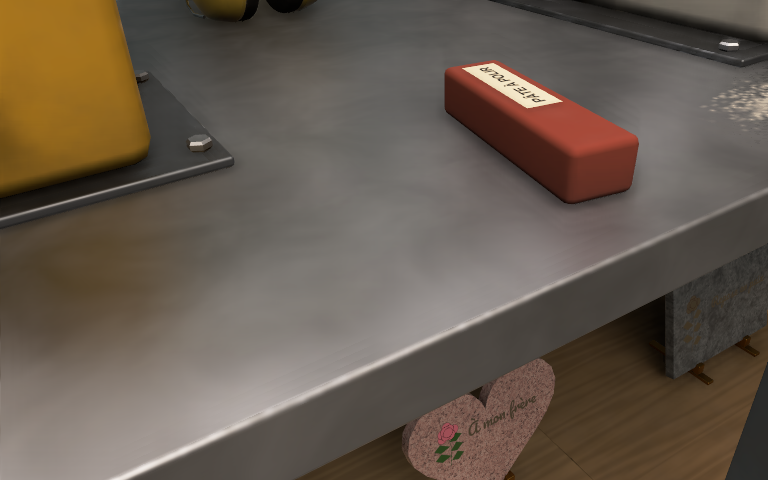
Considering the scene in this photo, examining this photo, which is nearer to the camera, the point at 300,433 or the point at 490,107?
the point at 300,433

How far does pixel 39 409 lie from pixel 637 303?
0.750 ft

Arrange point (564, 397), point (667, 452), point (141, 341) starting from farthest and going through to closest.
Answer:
point (564, 397)
point (667, 452)
point (141, 341)

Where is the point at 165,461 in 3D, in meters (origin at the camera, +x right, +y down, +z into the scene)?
(-0.061, 0.062, 0.182)

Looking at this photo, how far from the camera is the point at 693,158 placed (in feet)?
1.059

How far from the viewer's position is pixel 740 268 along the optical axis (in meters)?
1.048

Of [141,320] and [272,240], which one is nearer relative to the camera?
[141,320]

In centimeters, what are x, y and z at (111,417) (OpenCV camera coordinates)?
(-8.2, 5.3, 19.5)

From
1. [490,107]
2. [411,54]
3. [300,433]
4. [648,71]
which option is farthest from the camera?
[411,54]

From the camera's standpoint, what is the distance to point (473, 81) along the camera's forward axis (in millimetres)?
351

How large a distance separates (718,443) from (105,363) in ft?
3.181

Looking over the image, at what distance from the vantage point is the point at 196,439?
0.187m

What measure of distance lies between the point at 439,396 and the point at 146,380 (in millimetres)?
100

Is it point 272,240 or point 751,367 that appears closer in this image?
point 272,240

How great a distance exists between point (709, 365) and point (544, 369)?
0.387 metres

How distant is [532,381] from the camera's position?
871mm

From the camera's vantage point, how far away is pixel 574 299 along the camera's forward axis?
25.0 cm

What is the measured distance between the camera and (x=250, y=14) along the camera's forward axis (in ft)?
1.911

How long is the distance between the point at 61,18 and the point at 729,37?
17.22 inches

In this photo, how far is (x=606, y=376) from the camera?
3.517 feet

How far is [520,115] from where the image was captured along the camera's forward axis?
1.014ft

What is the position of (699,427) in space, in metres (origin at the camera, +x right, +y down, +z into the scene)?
(0.474, 0.281, 0.974)

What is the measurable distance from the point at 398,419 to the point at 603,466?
80.5cm
